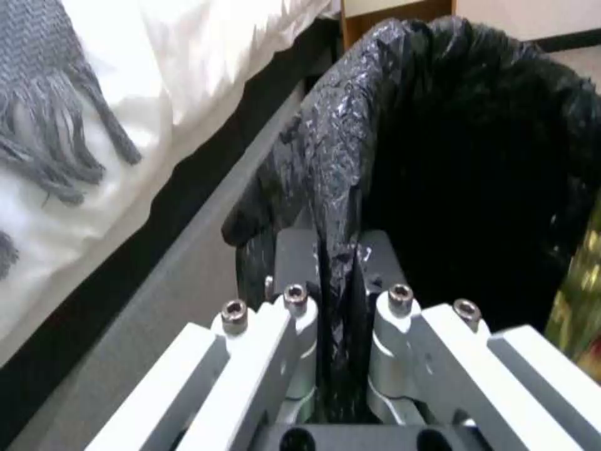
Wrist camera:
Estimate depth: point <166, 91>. Measured from the camera, point <166, 91> is 412 millimetres away.
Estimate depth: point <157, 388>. Measured from the camera, point <157, 388> is 64 millimetres away.
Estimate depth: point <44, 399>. Measured from the camera, point <44, 399> is 343 millimetres away.
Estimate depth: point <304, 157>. Measured from the camera, point <304, 157> is 132 millimetres away.
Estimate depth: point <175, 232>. Measured from the camera, point <175, 232> is 516 millimetres away.
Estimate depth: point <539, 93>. Measured from the camera, point <539, 93> is 168 millimetres away.
